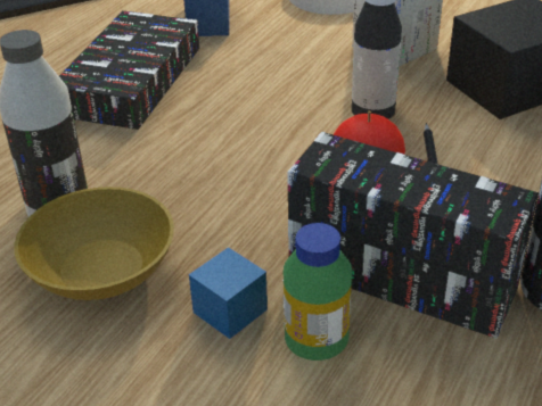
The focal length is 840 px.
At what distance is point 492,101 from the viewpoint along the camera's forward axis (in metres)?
0.85

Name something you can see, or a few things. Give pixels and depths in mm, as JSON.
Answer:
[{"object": "bowl", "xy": [95, 242], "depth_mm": 710}, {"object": "bottle", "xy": [377, 51], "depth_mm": 796}]

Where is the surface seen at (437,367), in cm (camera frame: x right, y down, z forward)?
(12.0, 11.8, 60.1)

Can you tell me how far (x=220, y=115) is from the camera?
0.86m

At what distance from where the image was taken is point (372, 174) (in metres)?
0.62

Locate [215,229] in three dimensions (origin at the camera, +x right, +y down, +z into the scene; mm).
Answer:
(-47, 22, 725)

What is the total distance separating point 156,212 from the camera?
696mm

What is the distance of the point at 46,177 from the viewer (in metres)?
0.70

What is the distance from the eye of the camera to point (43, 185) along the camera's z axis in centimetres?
70.9

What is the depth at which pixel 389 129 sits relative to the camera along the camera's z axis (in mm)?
734

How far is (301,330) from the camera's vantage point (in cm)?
59.4

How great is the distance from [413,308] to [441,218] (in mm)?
96
